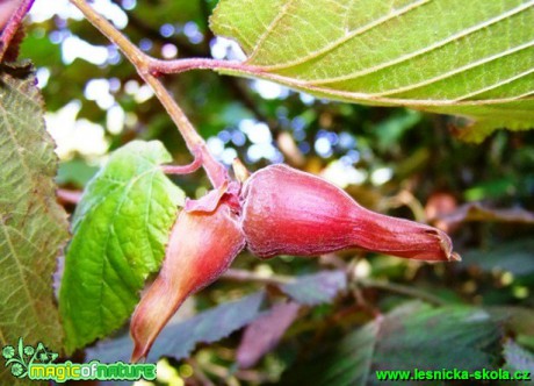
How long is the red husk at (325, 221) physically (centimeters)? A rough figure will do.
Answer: close to 4cm
